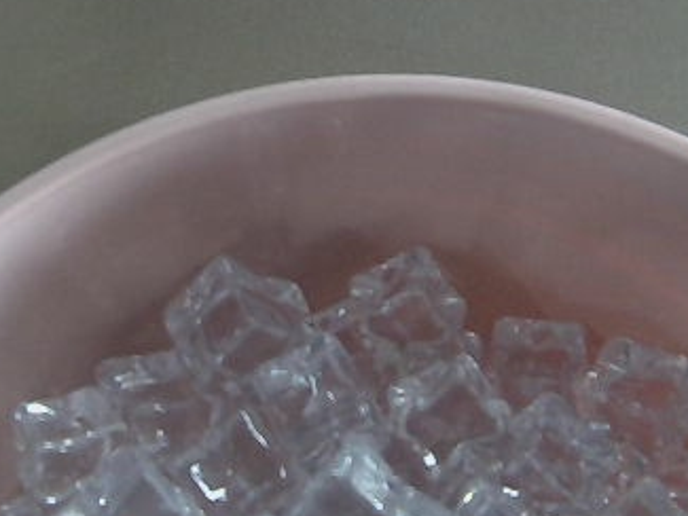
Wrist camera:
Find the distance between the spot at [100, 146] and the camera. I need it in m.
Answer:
Roughly 0.14 m.
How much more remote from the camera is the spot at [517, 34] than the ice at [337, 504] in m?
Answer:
Close to 0.07 m.
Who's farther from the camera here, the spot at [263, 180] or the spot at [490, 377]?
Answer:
I think the spot at [490, 377].
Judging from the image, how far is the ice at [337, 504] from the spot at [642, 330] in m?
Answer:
Around 0.07 m.
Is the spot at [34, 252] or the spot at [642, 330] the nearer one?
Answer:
The spot at [34, 252] sits closer.
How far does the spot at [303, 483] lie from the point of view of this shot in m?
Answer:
About 0.19 m from the camera.
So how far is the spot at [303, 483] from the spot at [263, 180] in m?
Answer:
Roughly 0.06 m.
